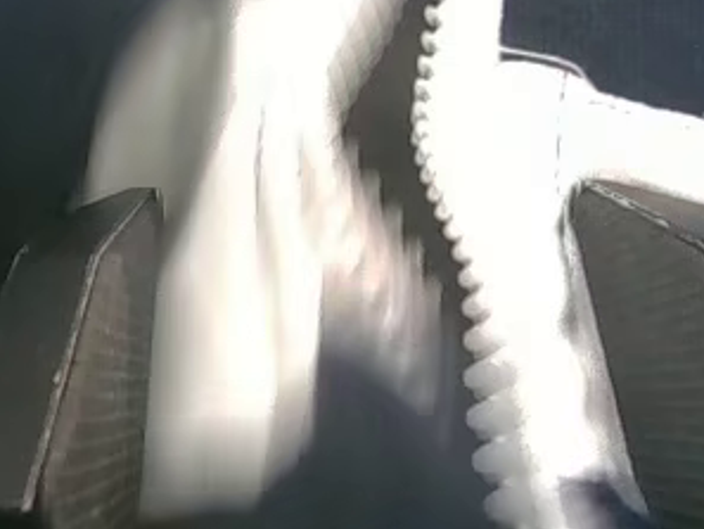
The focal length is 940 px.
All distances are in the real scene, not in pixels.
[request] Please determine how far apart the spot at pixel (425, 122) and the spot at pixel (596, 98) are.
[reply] Roughly 2 cm.
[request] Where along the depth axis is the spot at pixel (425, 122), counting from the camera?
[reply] About 10 cm from the camera.
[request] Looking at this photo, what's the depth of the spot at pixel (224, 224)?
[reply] The spot at pixel (224, 224) sits about 9 cm away.
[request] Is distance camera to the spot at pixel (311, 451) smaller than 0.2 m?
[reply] yes
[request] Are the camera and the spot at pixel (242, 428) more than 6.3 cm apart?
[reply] yes
